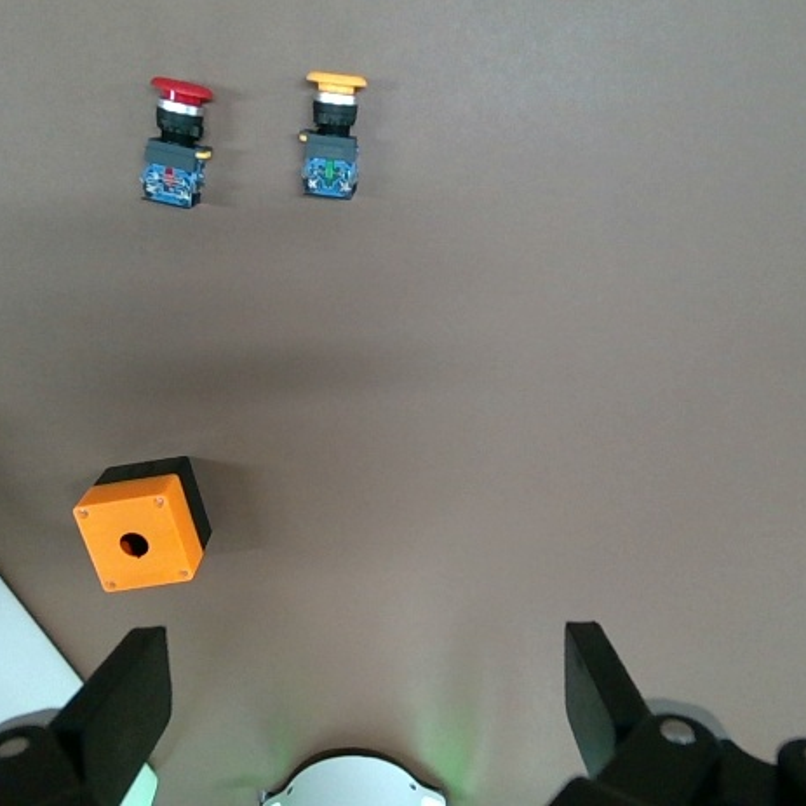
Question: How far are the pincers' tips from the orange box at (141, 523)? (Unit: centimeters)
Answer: 38.8 cm

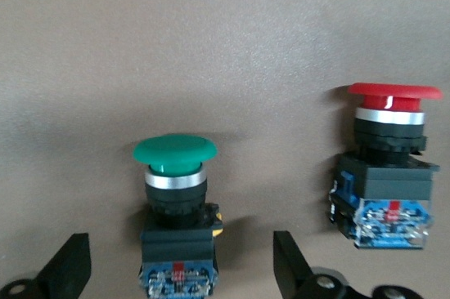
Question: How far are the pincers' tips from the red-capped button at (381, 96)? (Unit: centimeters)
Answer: 11.9 cm

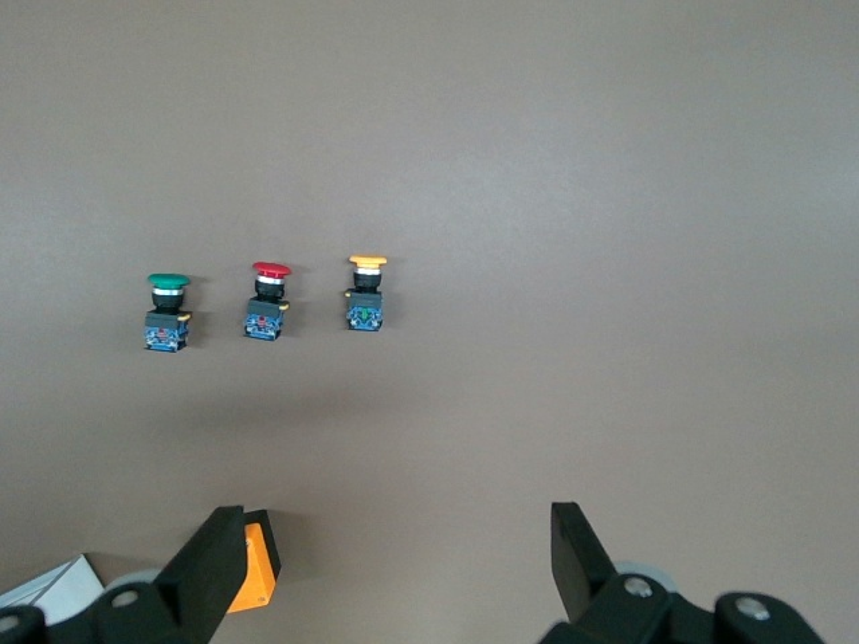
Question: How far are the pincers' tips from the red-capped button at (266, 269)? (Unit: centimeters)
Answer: 41.3 cm

